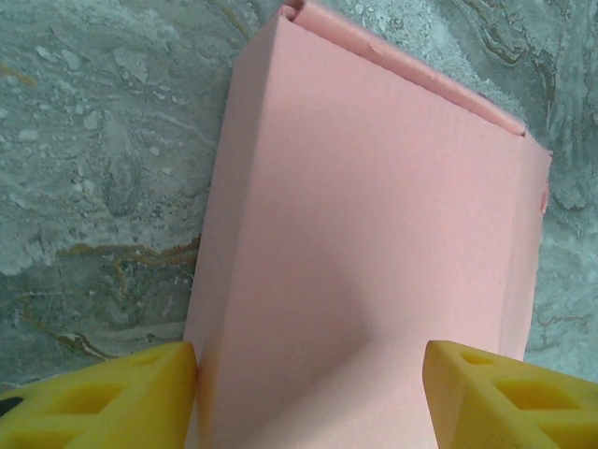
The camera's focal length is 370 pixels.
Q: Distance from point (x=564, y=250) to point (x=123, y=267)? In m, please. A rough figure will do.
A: 0.26m.
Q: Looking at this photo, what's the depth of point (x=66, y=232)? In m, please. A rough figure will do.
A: 0.10m.
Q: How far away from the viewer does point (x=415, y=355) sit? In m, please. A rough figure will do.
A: 0.11m.
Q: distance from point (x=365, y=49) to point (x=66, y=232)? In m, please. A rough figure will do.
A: 0.10m.
